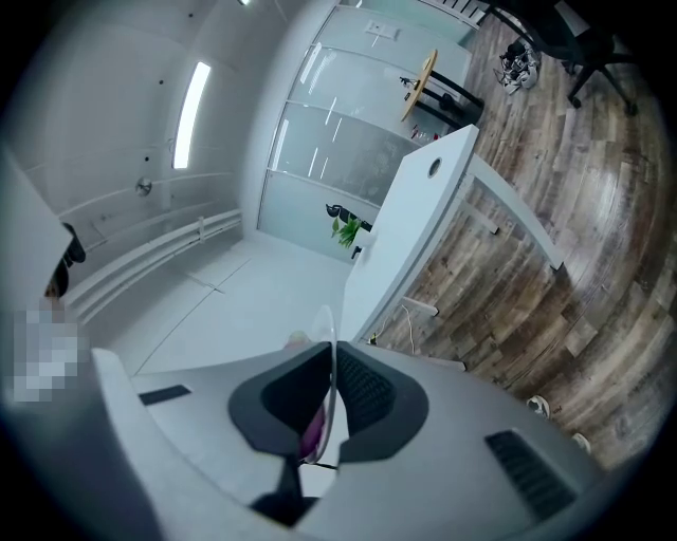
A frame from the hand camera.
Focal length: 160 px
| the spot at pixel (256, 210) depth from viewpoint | 2.54 m |
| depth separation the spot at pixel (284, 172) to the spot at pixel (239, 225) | 0.51 m |
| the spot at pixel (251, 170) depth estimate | 2.19 m |
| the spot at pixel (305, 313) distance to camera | 1.92 m |
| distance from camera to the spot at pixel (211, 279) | 1.80 m |
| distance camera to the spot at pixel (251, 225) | 2.70 m |
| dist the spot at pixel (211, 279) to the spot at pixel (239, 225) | 1.34 m |
